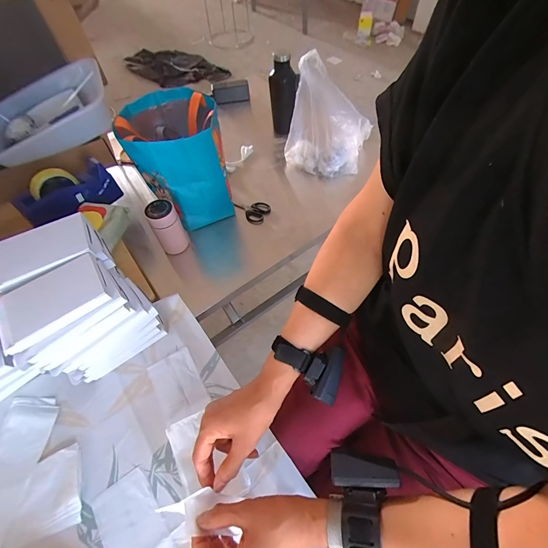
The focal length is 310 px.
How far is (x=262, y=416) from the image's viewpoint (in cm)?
36.1

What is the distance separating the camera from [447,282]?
24.9 cm

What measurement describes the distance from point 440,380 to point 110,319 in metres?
0.44

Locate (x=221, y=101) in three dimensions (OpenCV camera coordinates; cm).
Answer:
(-19.2, -62.9, 112.0)

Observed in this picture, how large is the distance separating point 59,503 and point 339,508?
0.40 m

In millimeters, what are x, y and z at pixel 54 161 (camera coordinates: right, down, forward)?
(-571, -293, 797)

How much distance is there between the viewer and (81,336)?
0.44 meters

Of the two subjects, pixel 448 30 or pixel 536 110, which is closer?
pixel 536 110

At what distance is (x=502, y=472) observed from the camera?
35.8cm

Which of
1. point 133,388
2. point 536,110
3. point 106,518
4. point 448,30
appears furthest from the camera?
point 133,388

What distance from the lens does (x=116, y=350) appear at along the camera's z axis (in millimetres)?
516

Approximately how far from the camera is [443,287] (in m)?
0.25

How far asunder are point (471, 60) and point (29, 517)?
0.71 metres

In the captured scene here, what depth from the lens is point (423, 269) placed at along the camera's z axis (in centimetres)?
26.5

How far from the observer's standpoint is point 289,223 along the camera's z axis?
2.588 feet

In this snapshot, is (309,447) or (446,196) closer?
(446,196)

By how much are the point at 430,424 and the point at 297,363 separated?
174mm

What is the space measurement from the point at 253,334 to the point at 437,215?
92.5 centimetres

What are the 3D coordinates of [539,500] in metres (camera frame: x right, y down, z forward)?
(0.230, 0.196, 0.265)

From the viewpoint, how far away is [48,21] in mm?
969

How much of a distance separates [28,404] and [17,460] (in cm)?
8.6

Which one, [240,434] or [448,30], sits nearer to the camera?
[448,30]

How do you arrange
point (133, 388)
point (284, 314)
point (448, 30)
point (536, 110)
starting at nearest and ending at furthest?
point (536, 110)
point (448, 30)
point (133, 388)
point (284, 314)
